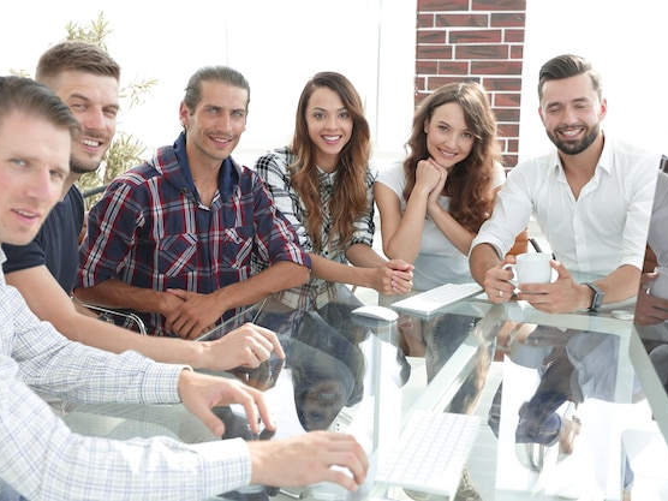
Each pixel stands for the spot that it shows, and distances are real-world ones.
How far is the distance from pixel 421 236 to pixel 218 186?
2.48 feet

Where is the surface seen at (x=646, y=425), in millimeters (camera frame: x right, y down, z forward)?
(573, 321, 1438)

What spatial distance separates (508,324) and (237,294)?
0.80 meters

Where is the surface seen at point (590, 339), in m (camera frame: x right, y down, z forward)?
(0.62, 0.22, 1.90)

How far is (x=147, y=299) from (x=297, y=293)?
444 mm

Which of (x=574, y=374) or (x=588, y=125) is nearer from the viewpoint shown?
(x=574, y=374)

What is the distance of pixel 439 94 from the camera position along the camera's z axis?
2926 millimetres

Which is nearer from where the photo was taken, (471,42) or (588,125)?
(588,125)

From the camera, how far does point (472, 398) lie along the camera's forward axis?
5.10 feet

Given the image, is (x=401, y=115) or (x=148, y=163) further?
(x=401, y=115)

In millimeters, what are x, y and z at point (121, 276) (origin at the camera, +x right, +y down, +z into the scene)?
(-669, 83, 2465)

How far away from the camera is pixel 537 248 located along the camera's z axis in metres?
2.83

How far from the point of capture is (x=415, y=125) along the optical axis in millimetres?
2986

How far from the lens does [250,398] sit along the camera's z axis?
4.48ft

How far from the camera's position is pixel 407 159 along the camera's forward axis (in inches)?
117

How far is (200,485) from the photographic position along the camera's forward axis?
1.09 metres

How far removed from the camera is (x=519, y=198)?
2.71 m

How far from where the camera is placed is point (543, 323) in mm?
2019

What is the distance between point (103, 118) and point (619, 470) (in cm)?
158

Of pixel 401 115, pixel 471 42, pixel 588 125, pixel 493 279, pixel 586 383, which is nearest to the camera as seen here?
pixel 586 383

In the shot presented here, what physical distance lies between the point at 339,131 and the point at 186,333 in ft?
3.44

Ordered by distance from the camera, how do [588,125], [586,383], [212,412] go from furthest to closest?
[588,125]
[586,383]
[212,412]

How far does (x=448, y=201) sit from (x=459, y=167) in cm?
14
